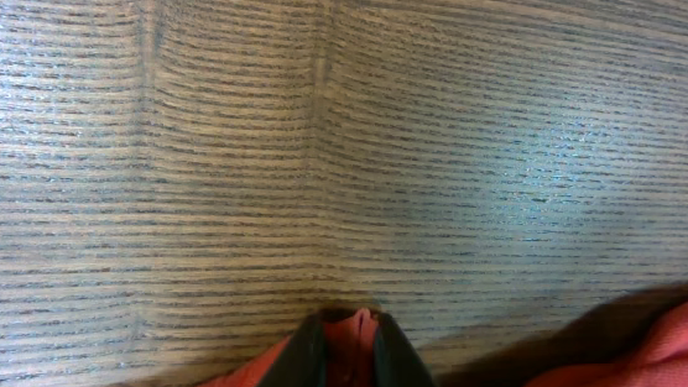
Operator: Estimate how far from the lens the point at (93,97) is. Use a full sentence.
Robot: The estimated depth of the point at (93,97) from the camera is 8.2 cm.
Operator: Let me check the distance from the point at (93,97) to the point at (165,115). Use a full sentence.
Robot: The actual distance between the point at (93,97) and the point at (165,115) is close to 1.4 cm.
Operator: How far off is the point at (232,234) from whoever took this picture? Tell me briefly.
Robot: The depth of the point at (232,234) is 9.4 cm.
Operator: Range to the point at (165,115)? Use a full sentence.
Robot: The estimated depth of the point at (165,115) from the camera is 8.6 cm.
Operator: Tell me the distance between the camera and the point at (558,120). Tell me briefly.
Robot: The camera depth at the point at (558,120) is 11.0 cm.
